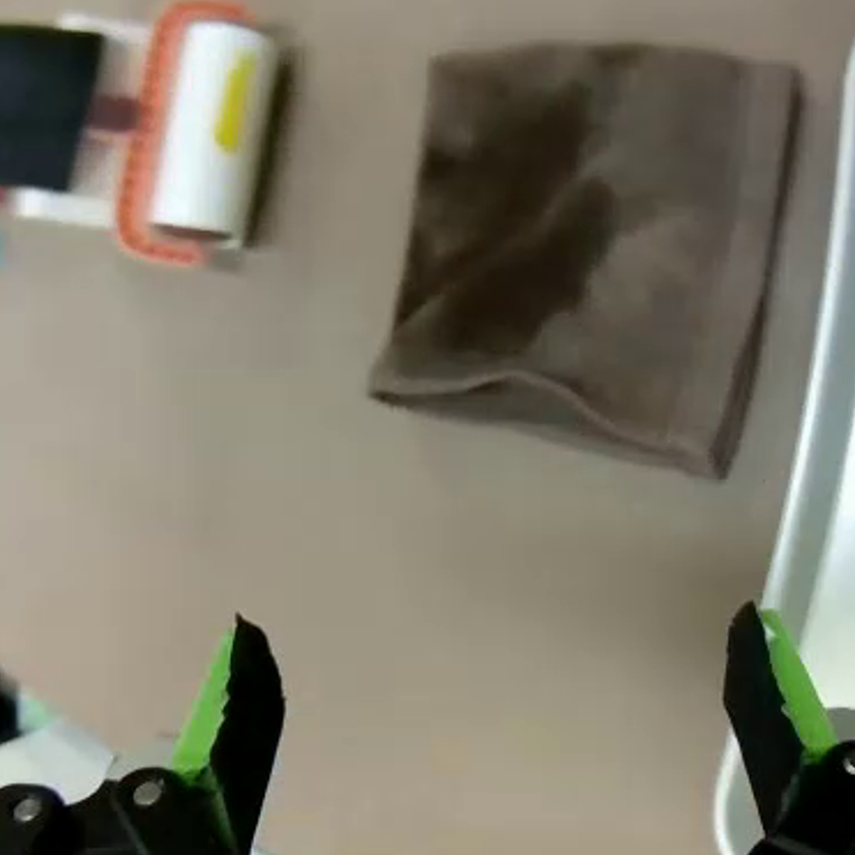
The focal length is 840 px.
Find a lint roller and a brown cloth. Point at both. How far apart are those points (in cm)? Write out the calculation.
Lint roller: pixel (187, 185), depth ≈ 38.1 cm
Brown cloth: pixel (602, 183), depth ≈ 32.8 cm
Difference across the image ≈ 18.8 cm
Depth difference = 38.1 − 32.8 = 5.3 cm
Total distance = √(difference across the image² + depth difference²) = √(18.8² + 5.3²) = 19.5 cm
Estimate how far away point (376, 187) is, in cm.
39.5
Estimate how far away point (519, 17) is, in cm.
36.2
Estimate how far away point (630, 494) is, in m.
0.334
